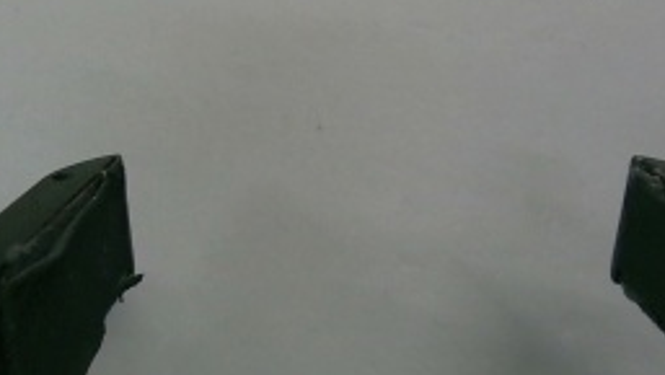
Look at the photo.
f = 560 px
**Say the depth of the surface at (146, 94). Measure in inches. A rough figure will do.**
6 in

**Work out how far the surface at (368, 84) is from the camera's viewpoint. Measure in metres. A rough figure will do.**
0.15 m

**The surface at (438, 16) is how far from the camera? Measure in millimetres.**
160 mm

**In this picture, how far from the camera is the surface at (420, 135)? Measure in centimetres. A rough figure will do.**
14 cm

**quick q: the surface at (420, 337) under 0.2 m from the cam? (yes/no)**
yes

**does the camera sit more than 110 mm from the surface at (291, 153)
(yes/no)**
yes

